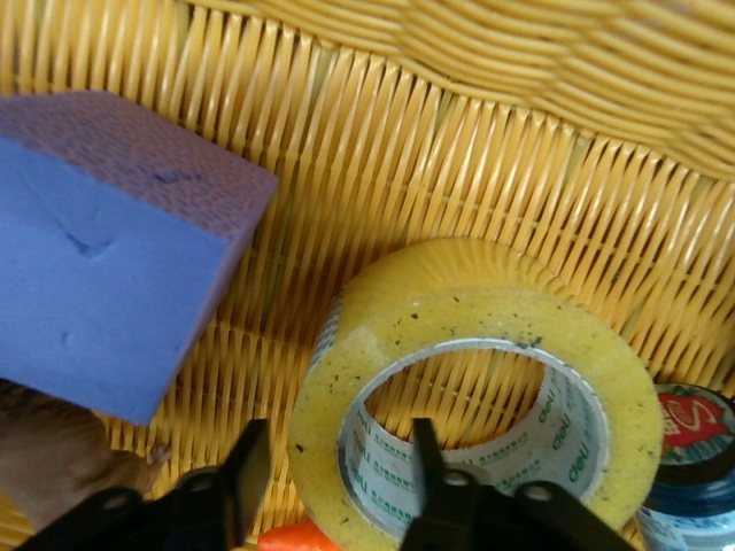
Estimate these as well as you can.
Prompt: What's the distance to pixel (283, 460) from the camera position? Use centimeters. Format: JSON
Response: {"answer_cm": 19.0}

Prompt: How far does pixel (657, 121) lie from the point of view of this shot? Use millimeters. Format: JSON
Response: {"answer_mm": 123}

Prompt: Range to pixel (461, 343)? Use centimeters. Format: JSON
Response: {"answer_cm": 11.6}

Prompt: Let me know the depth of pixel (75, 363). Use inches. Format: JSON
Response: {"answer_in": 4.1}

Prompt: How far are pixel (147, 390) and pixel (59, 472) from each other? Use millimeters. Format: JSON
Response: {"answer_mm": 60}

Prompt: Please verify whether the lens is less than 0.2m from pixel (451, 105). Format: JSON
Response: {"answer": true}

